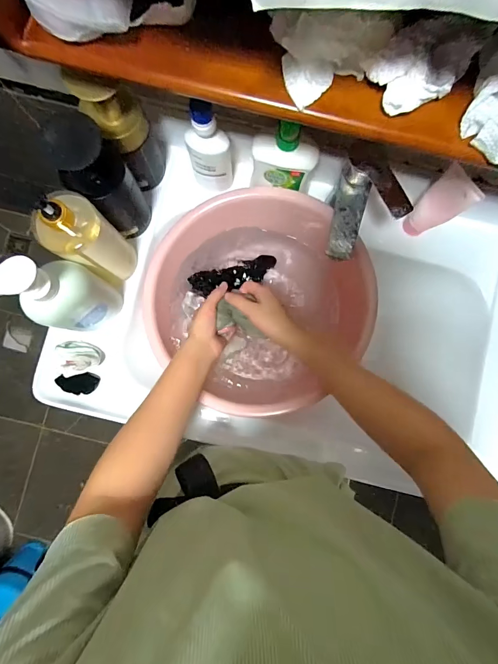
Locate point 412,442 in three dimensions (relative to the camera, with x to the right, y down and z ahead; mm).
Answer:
(175, 118, 361)

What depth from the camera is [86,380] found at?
53.2cm

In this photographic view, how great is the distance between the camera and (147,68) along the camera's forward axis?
1.013 ft

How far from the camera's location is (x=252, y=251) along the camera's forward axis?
63.9 centimetres

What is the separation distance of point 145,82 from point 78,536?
1.312 feet

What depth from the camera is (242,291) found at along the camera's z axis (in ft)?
1.64

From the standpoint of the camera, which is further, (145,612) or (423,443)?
(423,443)

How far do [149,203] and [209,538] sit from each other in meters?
0.50

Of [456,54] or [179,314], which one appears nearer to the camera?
[456,54]

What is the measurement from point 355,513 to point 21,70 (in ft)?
2.64

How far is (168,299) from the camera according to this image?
0.57 metres

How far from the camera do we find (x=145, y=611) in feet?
0.70

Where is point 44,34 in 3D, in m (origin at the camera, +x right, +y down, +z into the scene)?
(-0.182, -0.265, 0.301)

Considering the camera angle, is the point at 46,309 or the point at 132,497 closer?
the point at 132,497

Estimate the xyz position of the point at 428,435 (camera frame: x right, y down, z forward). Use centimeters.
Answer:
(18.7, 10.8, 35.2)

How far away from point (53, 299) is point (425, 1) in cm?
41.6

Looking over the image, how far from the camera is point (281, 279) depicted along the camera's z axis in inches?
23.85

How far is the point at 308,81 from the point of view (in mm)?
297

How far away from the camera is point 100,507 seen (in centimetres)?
31.3

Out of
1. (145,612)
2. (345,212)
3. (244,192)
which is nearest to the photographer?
(145,612)

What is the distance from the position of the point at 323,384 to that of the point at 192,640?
32.1 centimetres

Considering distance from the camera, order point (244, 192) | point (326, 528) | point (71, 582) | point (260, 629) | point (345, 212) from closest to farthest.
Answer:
1. point (260, 629)
2. point (71, 582)
3. point (326, 528)
4. point (345, 212)
5. point (244, 192)

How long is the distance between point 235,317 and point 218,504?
25.2 centimetres
